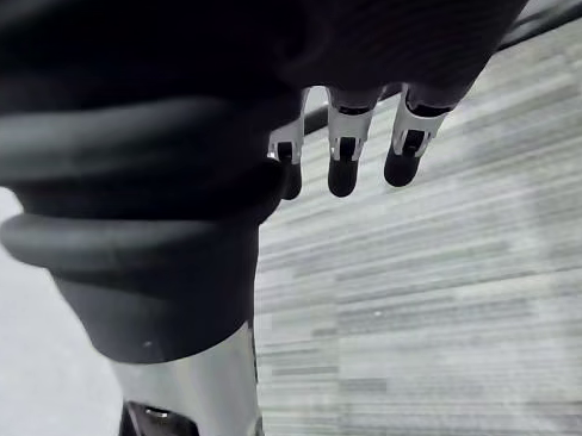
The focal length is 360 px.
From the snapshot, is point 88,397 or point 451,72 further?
point 88,397

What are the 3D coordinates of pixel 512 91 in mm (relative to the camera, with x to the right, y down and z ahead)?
(416, -236, 693)

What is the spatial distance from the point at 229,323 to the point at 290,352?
0.713m

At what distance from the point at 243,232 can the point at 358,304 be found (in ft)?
2.181

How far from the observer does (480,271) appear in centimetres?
59.1

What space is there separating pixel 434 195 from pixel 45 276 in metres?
0.847

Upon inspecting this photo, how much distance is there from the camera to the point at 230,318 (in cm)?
6.8

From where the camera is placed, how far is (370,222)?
2.466ft

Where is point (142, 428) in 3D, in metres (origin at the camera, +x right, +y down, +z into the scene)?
(-0.032, 0.045, 0.073)

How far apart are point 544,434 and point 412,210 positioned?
41.6cm

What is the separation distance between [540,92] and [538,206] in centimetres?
22.9

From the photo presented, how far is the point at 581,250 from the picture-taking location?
52.4 centimetres

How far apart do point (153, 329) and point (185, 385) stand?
0.047 feet

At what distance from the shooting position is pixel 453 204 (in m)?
0.663

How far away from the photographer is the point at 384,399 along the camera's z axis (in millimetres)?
592

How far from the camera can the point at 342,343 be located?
0.674 metres

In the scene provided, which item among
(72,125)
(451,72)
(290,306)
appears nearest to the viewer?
(72,125)

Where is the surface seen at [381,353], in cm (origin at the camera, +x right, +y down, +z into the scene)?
(16.4, 24.5, 62.7)

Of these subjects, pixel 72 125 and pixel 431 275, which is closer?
pixel 72 125

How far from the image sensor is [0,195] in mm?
791

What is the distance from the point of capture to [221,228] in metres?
0.056

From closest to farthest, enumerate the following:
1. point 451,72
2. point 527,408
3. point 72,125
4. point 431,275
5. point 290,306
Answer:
point 72,125 < point 451,72 < point 527,408 < point 431,275 < point 290,306

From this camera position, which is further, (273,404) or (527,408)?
(273,404)
